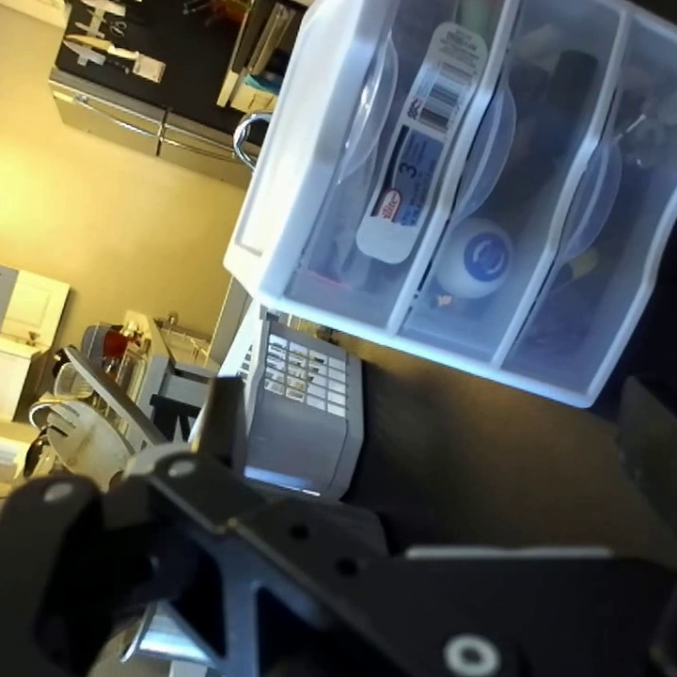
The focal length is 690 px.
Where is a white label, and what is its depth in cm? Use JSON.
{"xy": [442, 87], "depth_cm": 28.8}
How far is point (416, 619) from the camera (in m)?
0.074
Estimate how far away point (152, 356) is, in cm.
169.8
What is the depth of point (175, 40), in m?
3.372
